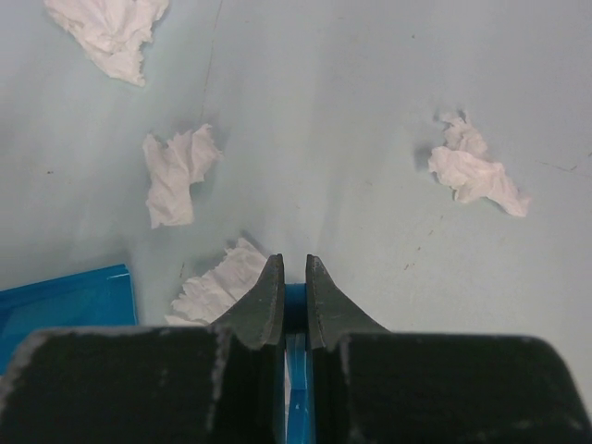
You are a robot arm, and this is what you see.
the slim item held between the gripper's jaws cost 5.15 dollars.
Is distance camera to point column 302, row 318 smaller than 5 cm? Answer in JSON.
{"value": false}
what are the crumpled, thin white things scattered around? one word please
tissues
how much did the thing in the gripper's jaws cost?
5.15 dollars
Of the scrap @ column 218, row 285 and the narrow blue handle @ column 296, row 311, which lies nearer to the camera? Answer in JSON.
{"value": "narrow blue handle"}
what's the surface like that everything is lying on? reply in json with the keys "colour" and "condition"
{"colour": "pale bluish grey", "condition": "smooth with a few marks and scratches"}
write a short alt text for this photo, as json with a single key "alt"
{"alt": "a black gripper holding something blue above a pale surface with crumpled white tissues on it"}
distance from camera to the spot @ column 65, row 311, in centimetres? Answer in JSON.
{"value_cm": 23.5}
